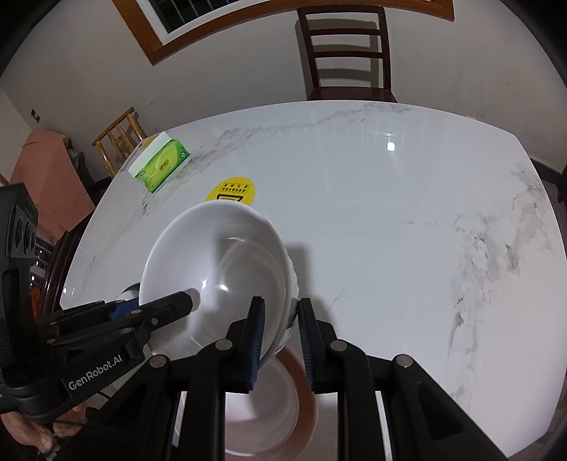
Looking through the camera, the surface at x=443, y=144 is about 12 inches away.
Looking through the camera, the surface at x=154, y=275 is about 5 inches away.
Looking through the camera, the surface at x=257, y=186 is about 14 inches away.
